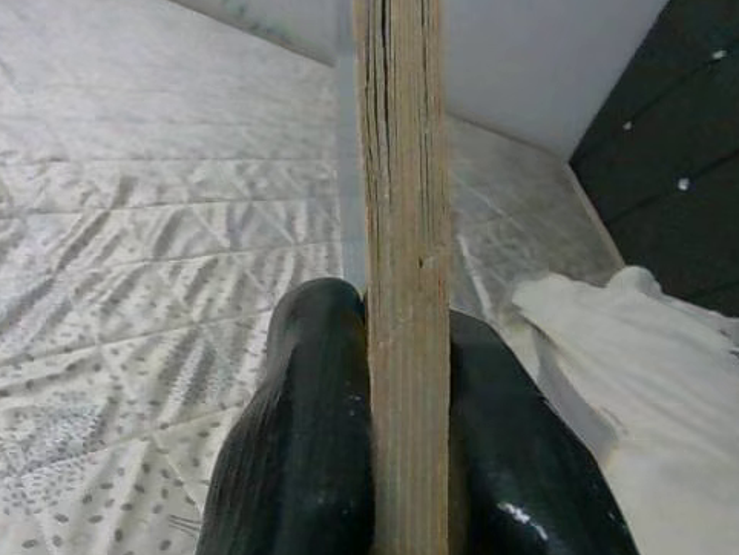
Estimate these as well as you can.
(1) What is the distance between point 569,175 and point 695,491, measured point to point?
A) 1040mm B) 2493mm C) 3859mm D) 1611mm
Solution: A
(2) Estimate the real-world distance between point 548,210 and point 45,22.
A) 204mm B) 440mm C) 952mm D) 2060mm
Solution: C
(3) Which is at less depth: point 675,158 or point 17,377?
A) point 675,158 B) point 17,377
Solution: B
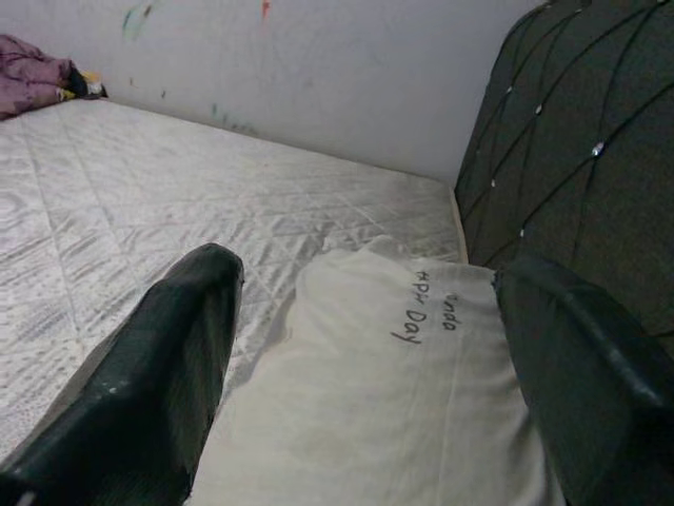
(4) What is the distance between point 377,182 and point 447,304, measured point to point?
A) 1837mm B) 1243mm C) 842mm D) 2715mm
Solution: C
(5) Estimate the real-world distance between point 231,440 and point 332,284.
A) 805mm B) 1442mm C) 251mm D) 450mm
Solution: C
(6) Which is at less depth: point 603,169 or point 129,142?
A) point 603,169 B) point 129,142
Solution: A
